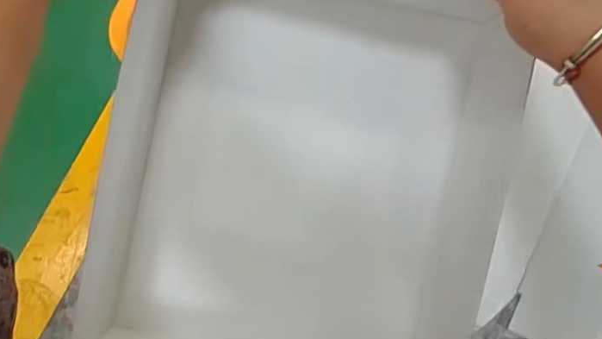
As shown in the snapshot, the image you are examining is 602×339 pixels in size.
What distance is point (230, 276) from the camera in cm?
52.3

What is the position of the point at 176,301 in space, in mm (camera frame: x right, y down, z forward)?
(-119, 126, 505)

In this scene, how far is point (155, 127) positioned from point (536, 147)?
383 mm

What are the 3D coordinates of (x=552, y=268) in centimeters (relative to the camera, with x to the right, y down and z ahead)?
(26.2, 10.4, 55.8)

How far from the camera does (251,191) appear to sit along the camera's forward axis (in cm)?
53.0

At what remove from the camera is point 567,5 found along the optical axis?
34.7 cm

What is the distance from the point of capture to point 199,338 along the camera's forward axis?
1.657 ft

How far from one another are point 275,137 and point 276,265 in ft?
0.420

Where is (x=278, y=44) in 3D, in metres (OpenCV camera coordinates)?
(-0.022, -0.119, 0.509)

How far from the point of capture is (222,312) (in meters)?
0.516

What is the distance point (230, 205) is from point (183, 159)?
6.4 cm

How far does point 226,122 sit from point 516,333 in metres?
0.365

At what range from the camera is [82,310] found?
42.7 centimetres

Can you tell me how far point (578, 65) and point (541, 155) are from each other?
21.9 centimetres

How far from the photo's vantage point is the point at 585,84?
34.4 centimetres

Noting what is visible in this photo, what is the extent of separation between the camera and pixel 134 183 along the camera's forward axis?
498mm

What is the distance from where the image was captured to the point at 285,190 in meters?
0.534

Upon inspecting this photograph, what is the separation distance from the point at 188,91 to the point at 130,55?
3.63 inches
